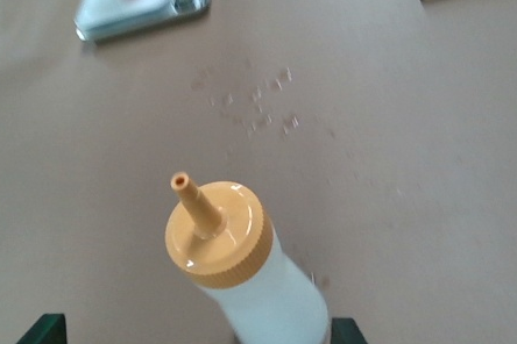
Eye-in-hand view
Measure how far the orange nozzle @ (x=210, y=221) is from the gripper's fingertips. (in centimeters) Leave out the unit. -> 5.9
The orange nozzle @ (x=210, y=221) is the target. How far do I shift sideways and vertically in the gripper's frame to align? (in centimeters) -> right 0.1, then up 2.6
